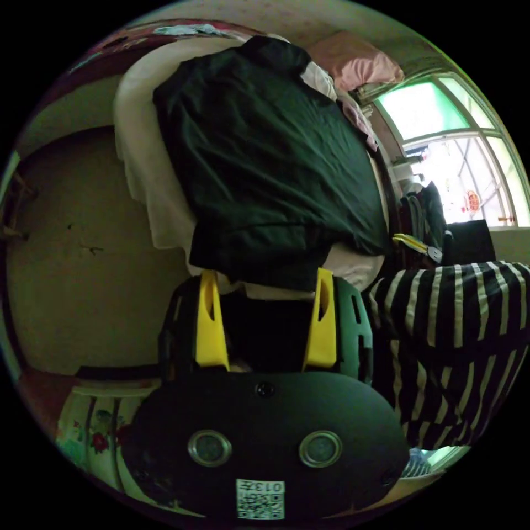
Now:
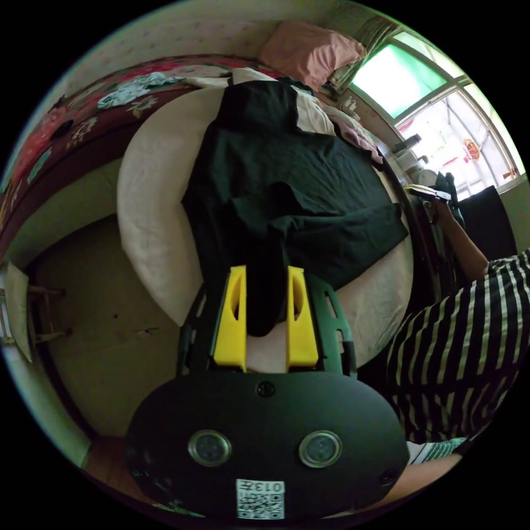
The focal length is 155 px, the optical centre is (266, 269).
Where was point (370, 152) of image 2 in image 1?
[367, 136]
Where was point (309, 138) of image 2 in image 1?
[309, 91]
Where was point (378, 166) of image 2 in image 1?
[371, 152]
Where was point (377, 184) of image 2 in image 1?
[365, 159]
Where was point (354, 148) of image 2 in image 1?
[351, 126]
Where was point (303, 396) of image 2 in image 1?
on the gripper
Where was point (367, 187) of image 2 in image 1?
[353, 150]
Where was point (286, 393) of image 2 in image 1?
on the gripper
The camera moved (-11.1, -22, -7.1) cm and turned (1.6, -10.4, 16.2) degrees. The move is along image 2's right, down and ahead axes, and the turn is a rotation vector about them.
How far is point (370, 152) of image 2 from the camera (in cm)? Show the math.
In image 1: (367, 136)
Lens distortion: too large to triangulate
Depth by eye ≈ 51.6 cm
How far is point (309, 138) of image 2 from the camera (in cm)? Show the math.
In image 1: (309, 91)
Lens distortion: too large to triangulate
Depth by eye ≈ 36.8 cm
